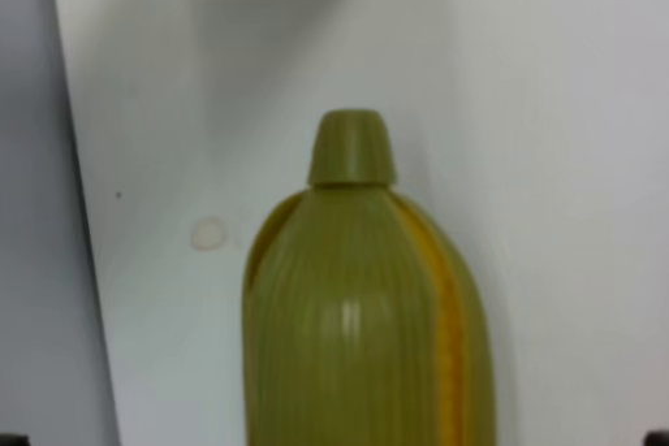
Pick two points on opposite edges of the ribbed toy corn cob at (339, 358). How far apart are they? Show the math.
Actual size ≈ 4.7 cm
Edge pixels: (244, 358), (491, 358)
Size in the image = 491 - 244 = 247 px
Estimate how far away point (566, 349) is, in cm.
16.8
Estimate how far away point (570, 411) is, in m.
0.168
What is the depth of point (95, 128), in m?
0.219
